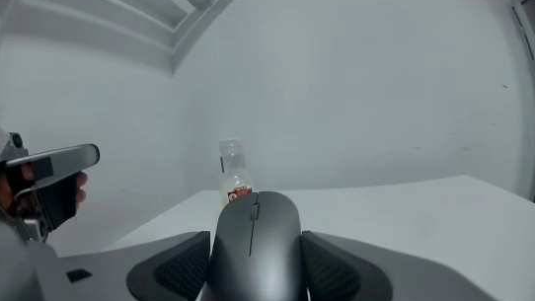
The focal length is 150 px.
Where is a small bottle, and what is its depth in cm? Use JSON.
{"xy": [236, 183], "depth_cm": 24.5}
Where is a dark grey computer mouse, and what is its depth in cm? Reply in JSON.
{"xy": [252, 288], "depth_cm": 6.3}
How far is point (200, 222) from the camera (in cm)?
37.4
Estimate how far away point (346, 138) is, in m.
0.574
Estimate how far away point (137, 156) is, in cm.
63.6
